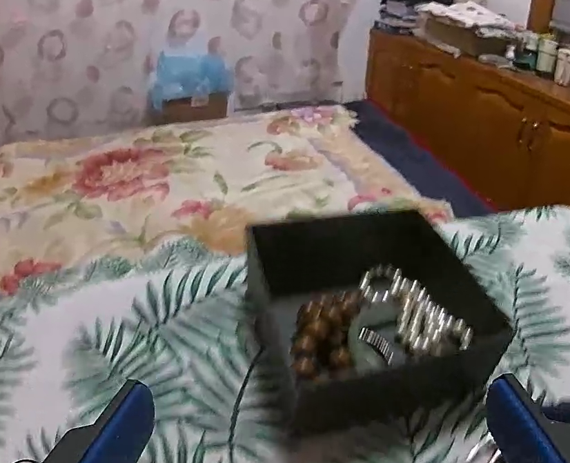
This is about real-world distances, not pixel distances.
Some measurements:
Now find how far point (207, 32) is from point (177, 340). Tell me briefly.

As the crow flies, point (177, 340) to point (207, 32) is 1941 mm.

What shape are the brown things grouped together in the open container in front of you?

They look round, like beads.

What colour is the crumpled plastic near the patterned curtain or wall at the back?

It is light blue.

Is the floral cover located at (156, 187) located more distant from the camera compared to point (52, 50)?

No

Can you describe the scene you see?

An open black box holding brown beads and some shiny, pale items sits on a white surface with a green leaf pattern. Behind it is a cream cloth with large flowers, and a wooden cabinet with various things on top stands at the right. Two dark blue gripper tips show at the bottom corners.

